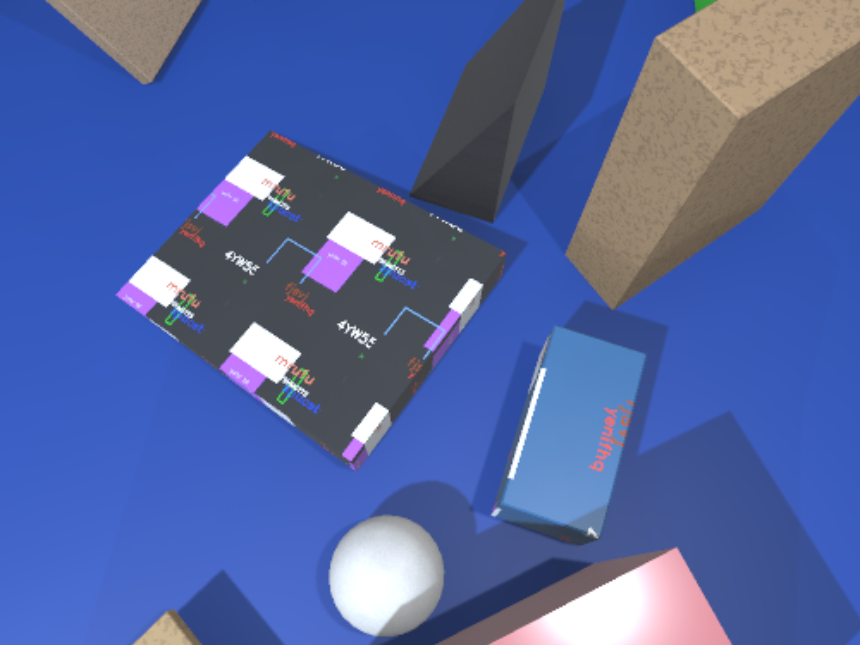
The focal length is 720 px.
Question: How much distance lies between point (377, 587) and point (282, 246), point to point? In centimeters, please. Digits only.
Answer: 17.4

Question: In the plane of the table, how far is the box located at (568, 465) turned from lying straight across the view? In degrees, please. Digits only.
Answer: 71

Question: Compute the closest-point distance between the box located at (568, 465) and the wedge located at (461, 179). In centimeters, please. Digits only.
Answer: 7.6

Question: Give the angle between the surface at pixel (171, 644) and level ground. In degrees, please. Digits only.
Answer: 10

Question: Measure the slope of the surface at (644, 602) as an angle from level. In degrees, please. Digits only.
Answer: 0

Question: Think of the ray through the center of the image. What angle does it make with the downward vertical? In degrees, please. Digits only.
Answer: 21

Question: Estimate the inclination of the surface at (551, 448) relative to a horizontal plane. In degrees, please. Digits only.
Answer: 0

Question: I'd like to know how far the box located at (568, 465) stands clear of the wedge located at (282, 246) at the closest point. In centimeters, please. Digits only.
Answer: 3.9

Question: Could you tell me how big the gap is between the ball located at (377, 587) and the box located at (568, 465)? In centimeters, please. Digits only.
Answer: 2.9

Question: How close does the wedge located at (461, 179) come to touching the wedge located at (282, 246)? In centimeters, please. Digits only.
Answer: 1.1

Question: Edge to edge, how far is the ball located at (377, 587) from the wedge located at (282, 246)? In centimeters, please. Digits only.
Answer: 2.5

